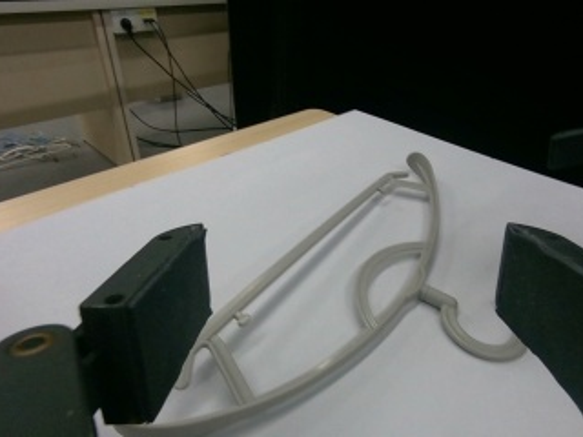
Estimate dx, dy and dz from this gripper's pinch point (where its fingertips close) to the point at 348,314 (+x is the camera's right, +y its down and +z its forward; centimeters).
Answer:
(2.6, 6.7, 19.3)

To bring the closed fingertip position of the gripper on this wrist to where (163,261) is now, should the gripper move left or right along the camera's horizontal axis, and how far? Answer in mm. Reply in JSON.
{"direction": "left", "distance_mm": 44}

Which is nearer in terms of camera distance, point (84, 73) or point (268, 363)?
point (268, 363)

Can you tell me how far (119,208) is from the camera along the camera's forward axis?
0.419 m

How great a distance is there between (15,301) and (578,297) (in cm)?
35.9

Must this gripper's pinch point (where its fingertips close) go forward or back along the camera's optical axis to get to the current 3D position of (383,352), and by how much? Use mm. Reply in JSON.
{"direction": "forward", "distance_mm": 164}

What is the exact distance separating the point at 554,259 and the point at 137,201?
415mm

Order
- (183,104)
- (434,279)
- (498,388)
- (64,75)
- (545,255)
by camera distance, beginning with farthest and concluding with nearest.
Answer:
(183,104)
(64,75)
(434,279)
(498,388)
(545,255)

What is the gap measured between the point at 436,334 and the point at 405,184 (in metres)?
0.214

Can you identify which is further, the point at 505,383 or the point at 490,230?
the point at 490,230

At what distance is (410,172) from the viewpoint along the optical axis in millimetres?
497

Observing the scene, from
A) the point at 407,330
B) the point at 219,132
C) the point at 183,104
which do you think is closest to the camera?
the point at 407,330

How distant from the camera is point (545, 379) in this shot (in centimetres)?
25.7

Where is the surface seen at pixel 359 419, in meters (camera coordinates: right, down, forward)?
(0.042, 0.122, 0.237)

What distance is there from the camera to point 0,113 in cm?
142.0

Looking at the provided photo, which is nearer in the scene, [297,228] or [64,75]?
[297,228]

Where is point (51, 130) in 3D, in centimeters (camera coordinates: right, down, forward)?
(-123.3, -45.7, 213.4)

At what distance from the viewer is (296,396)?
0.250 metres

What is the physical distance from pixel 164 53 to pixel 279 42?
1.807 ft

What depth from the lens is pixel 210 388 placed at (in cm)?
25.4

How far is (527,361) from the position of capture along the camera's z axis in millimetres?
268

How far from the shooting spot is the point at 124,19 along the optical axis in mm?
1486

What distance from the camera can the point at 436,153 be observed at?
0.546 m

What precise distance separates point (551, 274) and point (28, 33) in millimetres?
1677

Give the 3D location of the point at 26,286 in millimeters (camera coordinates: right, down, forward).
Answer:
(-207, 54, 326)

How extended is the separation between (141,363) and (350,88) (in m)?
1.270

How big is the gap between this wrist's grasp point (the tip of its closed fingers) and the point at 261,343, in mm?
193
